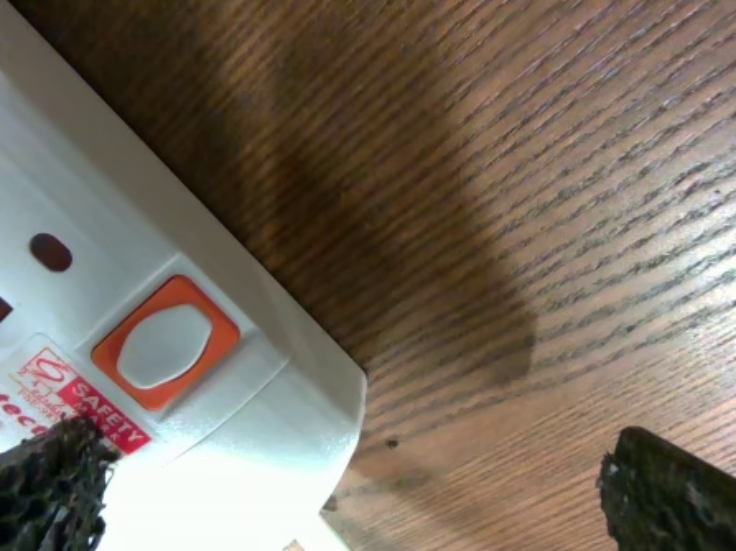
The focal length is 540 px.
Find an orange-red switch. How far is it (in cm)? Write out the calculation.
Location: (162, 349)
Edge pixels: (122, 385), (213, 302)
Size in the image = sqrt((213 - 122)^2 + (385 - 302)^2) = 123 px
Real size: about 2.2 cm
Distance = focal length * real size / size in the image = 540 * 2.2 / 123 = 9.7 cm
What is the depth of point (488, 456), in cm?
12.6
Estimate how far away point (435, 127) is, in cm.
9.6
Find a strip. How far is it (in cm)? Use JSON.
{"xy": [69, 272], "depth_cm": 8.5}
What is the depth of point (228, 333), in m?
0.091
